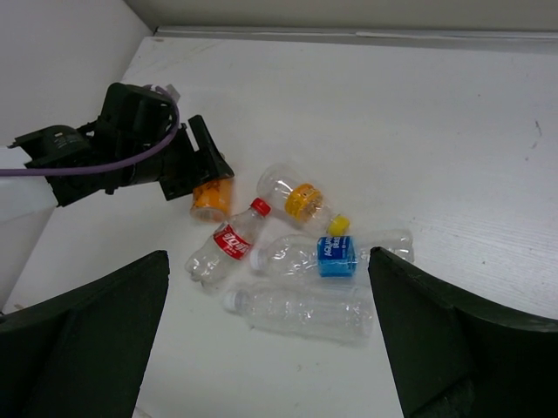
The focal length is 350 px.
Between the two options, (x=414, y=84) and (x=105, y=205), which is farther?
(x=105, y=205)

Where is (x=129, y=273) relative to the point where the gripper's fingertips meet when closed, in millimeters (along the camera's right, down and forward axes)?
(-45, 1, -36)

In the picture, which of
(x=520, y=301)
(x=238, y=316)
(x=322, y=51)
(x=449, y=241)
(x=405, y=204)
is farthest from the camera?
(x=322, y=51)

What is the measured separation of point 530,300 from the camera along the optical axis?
0.40 m

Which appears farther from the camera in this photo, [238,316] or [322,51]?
[322,51]

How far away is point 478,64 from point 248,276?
47.9 centimetres

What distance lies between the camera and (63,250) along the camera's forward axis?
70.0 centimetres

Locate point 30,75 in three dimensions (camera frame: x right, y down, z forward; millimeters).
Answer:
(-495, -269, 673)

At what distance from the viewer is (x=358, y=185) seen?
523mm

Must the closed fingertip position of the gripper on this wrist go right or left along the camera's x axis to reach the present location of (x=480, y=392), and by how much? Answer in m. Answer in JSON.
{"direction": "right", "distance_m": 0.045}

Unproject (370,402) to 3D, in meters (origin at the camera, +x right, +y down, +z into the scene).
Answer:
(0.112, 0.239, 0.426)

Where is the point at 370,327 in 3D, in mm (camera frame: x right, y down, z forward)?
(118, 154, 453)

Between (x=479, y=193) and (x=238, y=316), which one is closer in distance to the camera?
(x=479, y=193)

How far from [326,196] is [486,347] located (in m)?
0.47

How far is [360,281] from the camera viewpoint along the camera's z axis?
477 mm

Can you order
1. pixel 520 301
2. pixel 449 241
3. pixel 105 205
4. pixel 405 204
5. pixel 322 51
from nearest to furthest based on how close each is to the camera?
pixel 520 301 < pixel 449 241 < pixel 405 204 < pixel 322 51 < pixel 105 205

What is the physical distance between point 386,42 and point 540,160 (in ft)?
1.04

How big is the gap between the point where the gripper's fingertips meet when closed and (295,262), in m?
0.37

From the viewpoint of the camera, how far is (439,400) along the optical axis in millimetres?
84

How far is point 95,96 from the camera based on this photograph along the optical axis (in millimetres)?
792

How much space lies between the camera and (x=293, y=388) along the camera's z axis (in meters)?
0.46

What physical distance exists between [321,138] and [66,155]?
370 mm

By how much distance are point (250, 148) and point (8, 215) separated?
0.37 m

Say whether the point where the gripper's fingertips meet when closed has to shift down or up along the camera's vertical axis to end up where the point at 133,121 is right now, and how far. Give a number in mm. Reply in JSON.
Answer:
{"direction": "up", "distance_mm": 120}

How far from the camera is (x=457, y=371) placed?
0.07 meters

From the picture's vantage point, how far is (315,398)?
1.474 feet

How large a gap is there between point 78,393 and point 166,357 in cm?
51.3
